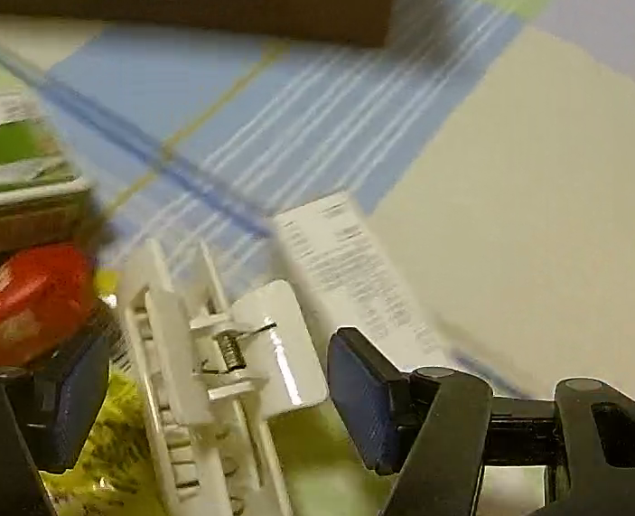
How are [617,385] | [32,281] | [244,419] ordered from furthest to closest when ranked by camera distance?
[617,385] > [32,281] > [244,419]

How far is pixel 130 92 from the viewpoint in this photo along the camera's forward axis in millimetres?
259

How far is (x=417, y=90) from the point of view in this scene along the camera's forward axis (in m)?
0.274

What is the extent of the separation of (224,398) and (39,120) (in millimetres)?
131

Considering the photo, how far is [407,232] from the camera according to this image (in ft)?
0.785

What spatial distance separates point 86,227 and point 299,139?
0.284 feet

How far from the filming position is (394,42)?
0.940ft

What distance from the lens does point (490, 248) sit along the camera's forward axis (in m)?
0.239

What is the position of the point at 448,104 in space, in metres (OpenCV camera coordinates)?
(0.055, -0.062, 0.271)

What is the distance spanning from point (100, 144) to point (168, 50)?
56mm

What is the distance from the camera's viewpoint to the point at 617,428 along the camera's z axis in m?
0.084

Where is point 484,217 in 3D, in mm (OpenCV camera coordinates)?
(62, -14, 245)

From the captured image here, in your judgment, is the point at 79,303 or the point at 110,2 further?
the point at 110,2

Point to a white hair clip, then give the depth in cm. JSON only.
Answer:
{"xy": [210, 370], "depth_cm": 14.4}

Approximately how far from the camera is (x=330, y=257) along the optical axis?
0.624 ft

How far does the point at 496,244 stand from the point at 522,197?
0.025 metres

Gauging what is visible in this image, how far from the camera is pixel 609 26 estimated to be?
1.018 ft

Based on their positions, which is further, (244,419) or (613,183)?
(613,183)
